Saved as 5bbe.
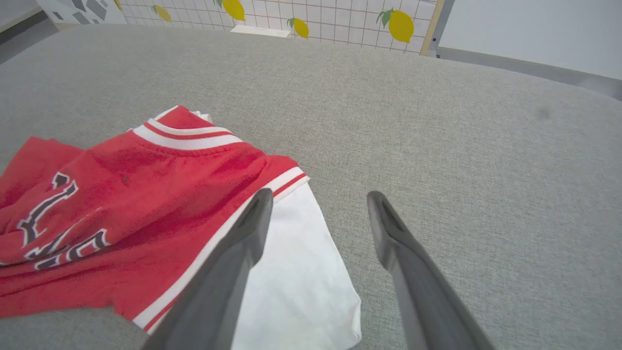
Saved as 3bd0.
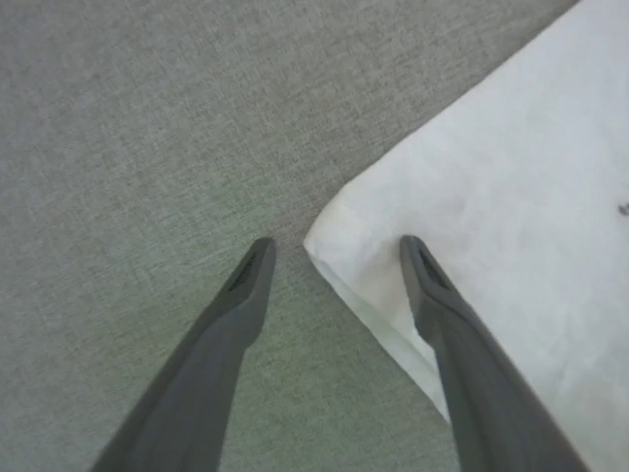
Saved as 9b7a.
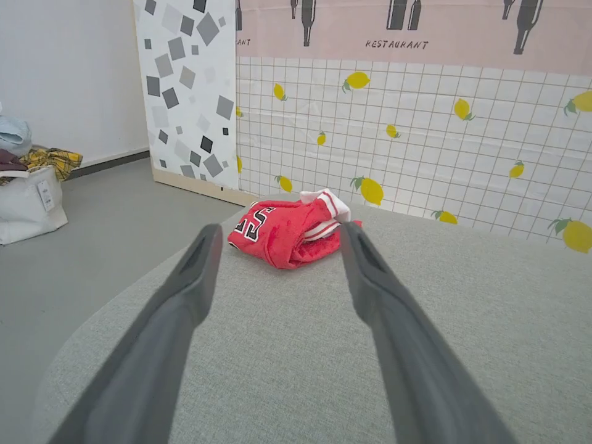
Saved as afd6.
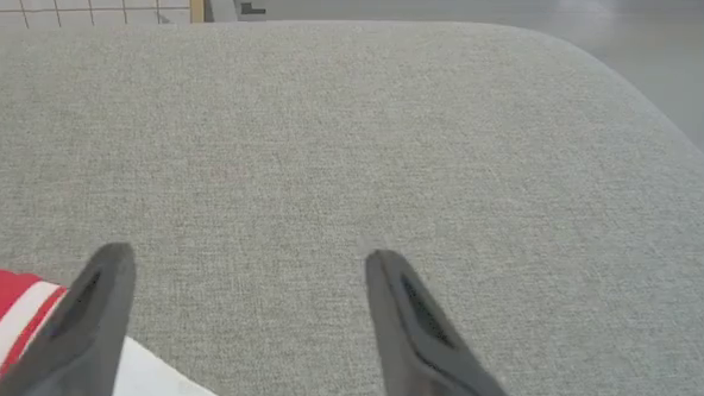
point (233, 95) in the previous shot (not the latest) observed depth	117.2 centimetres
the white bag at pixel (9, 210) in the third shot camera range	98.0 centimetres
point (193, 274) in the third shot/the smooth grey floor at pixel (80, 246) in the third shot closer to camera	Point (193, 274) in the third shot
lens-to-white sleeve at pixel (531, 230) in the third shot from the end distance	9.9 centimetres
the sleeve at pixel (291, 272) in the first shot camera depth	17.7 centimetres
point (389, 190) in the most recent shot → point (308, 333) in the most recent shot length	9.0 centimetres
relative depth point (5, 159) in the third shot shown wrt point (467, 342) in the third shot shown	60.8 centimetres
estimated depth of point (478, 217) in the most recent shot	28.5 centimetres
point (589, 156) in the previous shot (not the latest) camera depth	82.2 centimetres
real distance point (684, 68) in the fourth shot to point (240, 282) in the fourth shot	115.2 centimetres
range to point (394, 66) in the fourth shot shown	37.4 centimetres
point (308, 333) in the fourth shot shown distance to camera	22.0 centimetres
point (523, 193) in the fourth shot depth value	30.3 centimetres
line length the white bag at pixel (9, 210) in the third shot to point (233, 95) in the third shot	93.7 centimetres
